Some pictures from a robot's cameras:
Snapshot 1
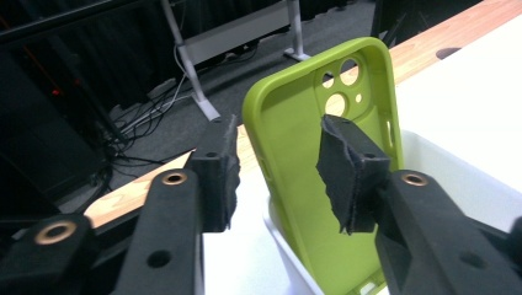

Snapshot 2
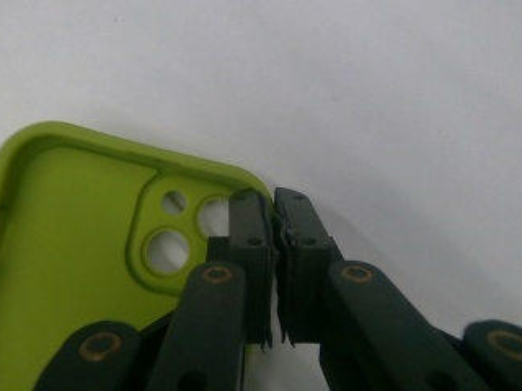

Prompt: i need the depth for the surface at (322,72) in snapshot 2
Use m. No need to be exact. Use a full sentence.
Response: From the lens, the surface at (322,72) in snapshot 2 is about 0.12 m away.

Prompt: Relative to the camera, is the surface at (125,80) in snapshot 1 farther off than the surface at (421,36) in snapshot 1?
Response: yes

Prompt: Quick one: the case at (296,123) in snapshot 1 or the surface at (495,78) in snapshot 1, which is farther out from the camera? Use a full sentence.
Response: Comparing the case at (296,123) in snapshot 1 and the surface at (495,78) in snapshot 1, the more distant object is the surface at (495,78) in snapshot 1.

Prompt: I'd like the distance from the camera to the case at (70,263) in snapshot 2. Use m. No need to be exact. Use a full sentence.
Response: The estimated depth of the case at (70,263) in snapshot 2 from the camera is 0.09 m.

